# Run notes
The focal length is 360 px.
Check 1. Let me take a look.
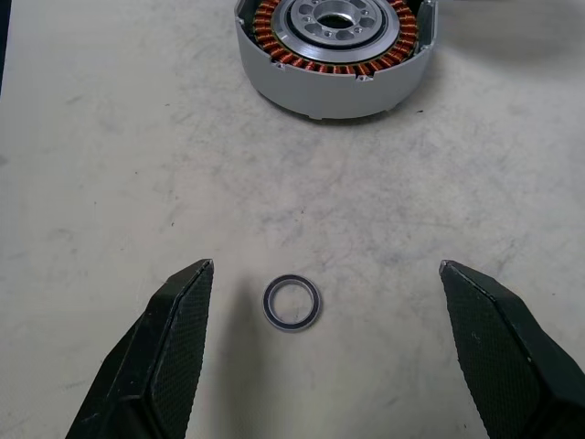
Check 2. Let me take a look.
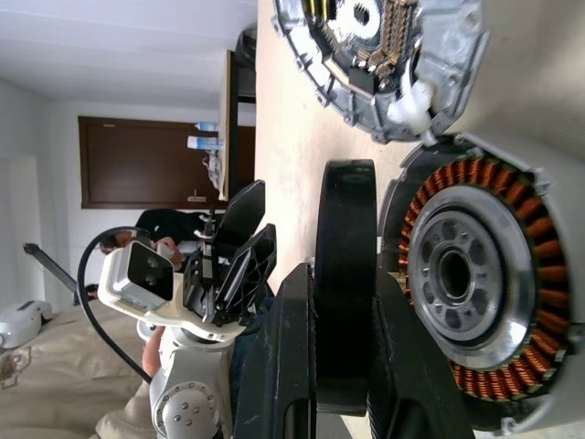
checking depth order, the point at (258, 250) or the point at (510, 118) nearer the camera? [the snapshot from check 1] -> point at (258, 250)
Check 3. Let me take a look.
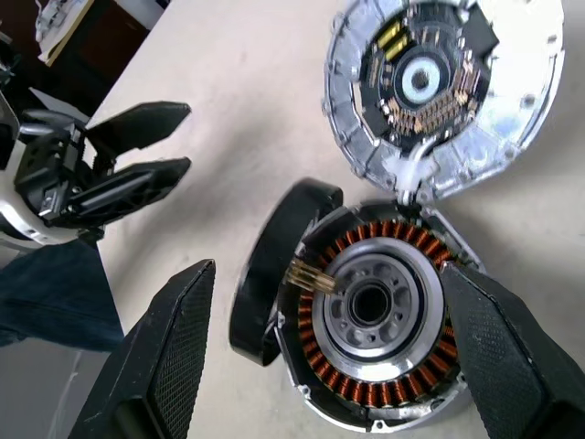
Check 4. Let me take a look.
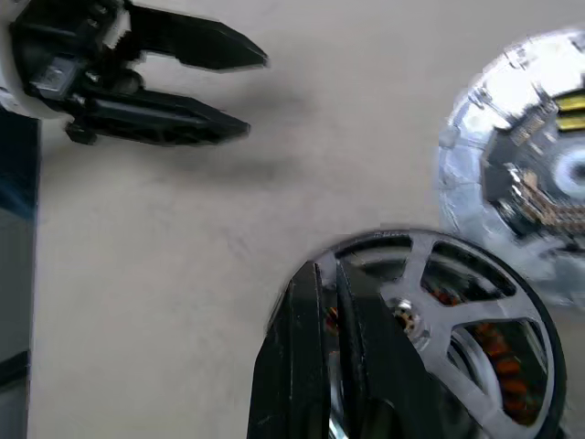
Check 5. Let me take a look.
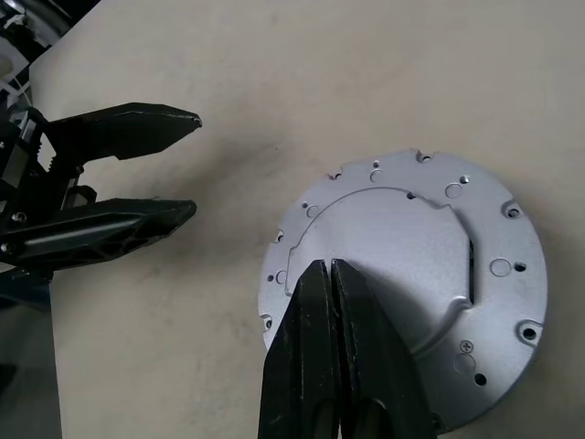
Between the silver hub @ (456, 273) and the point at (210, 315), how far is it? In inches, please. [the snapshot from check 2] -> 7.0
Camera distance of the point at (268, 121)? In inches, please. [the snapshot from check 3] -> 10.5
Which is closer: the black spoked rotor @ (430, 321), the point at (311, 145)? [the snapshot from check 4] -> black spoked rotor @ (430, 321)
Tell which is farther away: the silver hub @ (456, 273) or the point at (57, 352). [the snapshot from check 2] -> point at (57, 352)
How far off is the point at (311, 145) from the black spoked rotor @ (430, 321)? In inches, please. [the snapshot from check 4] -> 5.8
